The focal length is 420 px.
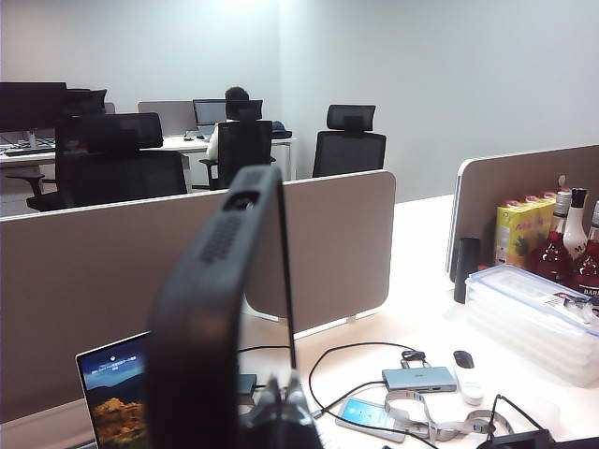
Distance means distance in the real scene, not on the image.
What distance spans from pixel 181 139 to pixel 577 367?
3888 mm

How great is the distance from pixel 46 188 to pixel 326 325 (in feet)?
10.537

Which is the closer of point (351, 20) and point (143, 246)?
point (143, 246)

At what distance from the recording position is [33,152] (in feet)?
10.638

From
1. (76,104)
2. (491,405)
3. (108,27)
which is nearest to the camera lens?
(491,405)

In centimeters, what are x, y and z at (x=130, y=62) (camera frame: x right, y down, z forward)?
(-174.2, -160.9, 420.7)

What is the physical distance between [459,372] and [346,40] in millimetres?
3641

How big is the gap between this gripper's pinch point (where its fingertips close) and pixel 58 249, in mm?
641

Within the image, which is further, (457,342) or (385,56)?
(385,56)

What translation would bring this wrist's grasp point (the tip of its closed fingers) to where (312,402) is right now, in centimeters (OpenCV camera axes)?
(1.7, 27.0, 64.5)

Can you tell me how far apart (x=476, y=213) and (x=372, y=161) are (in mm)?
1588

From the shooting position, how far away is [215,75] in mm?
4660

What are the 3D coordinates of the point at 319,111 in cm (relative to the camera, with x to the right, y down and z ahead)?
(12.5, -118.3, 441.9)

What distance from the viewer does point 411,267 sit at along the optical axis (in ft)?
4.219

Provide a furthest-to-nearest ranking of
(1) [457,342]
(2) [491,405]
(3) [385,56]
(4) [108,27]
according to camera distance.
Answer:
(4) [108,27] > (3) [385,56] > (1) [457,342] > (2) [491,405]

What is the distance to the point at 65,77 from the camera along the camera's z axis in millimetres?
3965

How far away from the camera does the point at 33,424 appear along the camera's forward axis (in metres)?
0.638

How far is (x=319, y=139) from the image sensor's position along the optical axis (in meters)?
2.829

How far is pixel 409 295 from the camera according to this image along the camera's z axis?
1.118m

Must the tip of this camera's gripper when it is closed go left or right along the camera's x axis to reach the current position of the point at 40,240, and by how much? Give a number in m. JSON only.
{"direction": "left", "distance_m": 0.373}

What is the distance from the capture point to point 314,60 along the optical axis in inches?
173.02

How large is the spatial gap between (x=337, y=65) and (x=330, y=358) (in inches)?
143.73

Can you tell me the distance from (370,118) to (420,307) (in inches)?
70.27

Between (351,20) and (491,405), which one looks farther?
(351,20)

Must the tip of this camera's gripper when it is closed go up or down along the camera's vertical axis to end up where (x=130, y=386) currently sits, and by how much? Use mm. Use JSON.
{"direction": "down", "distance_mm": 183}

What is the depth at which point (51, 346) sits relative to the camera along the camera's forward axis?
26.00 inches

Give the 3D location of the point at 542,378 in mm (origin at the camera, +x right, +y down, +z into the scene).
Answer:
(438, 286, 796)
